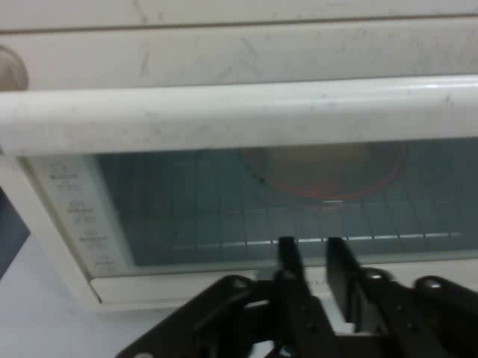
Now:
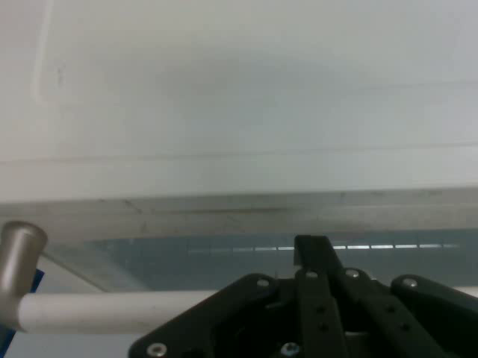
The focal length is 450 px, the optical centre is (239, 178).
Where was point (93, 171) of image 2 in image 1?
out of view
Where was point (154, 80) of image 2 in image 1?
out of view
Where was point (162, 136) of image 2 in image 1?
out of view
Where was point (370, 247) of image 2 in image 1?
[373, 237]
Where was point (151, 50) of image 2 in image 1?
out of view
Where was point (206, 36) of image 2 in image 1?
out of view
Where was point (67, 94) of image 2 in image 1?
out of view
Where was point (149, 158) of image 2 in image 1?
out of view
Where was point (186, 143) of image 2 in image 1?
out of view
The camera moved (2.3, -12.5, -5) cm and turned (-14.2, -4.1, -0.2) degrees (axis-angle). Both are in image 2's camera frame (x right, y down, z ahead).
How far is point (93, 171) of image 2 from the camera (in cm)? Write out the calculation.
In image 1: out of view, so can't triangulate
Depth ≈ 21.6 cm
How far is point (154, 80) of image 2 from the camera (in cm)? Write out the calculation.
In image 1: out of view, so can't triangulate
Depth ≈ 23.8 cm
